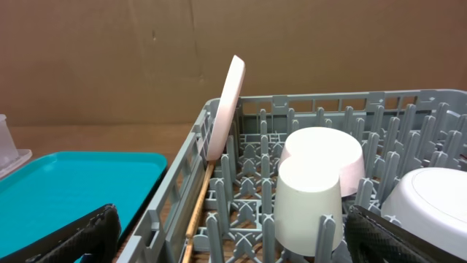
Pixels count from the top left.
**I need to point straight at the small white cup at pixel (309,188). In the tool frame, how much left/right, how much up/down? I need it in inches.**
2.8 inches right and 2.6 inches down

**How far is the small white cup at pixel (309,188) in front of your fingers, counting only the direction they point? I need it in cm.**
10.3 centimetres

